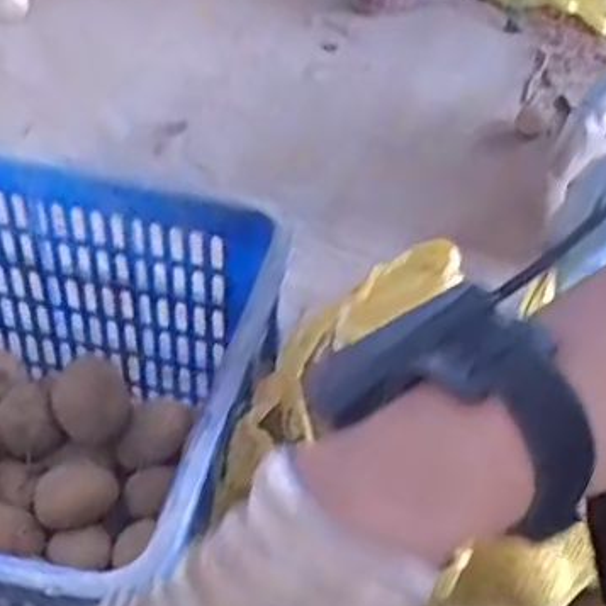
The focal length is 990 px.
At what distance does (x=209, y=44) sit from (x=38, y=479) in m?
0.80

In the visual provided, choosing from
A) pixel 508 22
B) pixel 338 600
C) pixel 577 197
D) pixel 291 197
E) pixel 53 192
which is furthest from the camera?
pixel 508 22

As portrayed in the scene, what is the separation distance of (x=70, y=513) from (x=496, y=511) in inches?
25.17

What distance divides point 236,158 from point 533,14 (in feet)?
1.93

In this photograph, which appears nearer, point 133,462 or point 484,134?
point 133,462

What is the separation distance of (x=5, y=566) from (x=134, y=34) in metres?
1.06

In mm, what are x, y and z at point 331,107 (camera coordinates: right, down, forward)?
(42, -264, 1405)

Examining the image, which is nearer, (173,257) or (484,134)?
(173,257)

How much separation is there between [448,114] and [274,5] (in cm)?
35.0

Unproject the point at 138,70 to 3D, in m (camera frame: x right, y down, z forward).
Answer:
(-0.221, -0.312, 1.425)

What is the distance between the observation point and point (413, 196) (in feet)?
4.23

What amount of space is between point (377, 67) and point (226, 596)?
129.8 centimetres

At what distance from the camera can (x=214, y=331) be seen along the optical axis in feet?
2.86

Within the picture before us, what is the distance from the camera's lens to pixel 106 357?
3.024 feet

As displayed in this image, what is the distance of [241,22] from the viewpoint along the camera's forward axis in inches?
60.47

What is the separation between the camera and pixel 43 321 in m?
0.92

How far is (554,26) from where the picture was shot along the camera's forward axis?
154.6cm

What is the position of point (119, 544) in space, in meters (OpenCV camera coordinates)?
(-0.154, 0.204, 0.833)

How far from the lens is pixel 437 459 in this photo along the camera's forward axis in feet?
0.83

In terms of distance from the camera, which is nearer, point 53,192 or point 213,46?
point 53,192

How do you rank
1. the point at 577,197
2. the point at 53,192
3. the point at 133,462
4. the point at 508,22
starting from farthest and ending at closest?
the point at 508,22
the point at 133,462
the point at 53,192
the point at 577,197

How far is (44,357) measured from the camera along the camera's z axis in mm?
947

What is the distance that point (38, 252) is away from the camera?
858 mm
